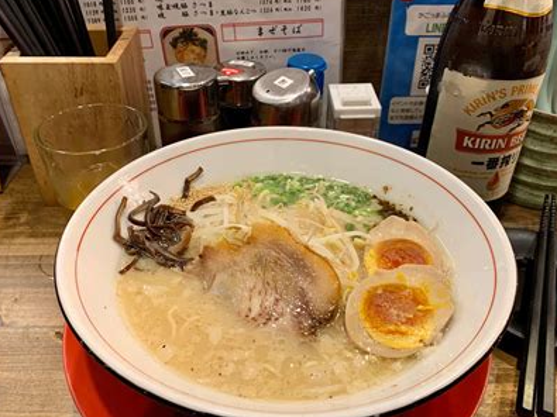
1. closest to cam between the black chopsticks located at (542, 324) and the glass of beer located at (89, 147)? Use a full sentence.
In the comparison between the black chopsticks located at (542, 324) and the glass of beer located at (89, 147), the closer to the camera is the black chopsticks.
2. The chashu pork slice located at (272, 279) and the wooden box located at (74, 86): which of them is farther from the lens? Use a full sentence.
In this photo, of the chashu pork slice located at (272, 279) and the wooden box located at (74, 86), the more distant one is the wooden box.
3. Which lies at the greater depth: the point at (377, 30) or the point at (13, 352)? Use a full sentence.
Of the point at (377, 30) and the point at (13, 352), the one with the larger depth is the point at (377, 30).
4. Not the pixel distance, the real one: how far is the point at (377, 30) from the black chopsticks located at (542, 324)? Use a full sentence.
distance from the point at (377, 30) to the black chopsticks located at (542, 324) is roughly 25.4 centimeters
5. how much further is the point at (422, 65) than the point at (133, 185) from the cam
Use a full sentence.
The additional distance from the camera to the point at (422, 65), beyond the point at (133, 185), is 9.1 centimeters.
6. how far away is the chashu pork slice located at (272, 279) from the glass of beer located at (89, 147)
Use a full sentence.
The actual distance between the glass of beer located at (89, 147) and the chashu pork slice located at (272, 279) is close to 18.9 centimeters.
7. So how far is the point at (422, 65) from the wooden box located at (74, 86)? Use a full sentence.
The actual distance between the point at (422, 65) and the wooden box located at (74, 86) is close to 23.4 centimeters.
